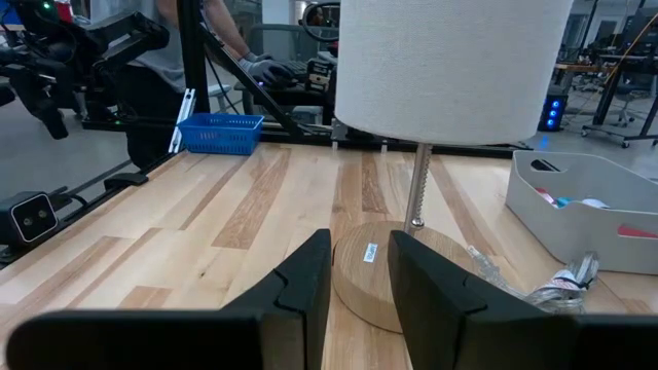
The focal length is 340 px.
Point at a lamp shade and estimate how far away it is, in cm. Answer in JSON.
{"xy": [446, 61], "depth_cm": 19.3}
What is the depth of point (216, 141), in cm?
65.8
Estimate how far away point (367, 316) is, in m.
0.29
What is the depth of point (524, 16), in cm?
18.6
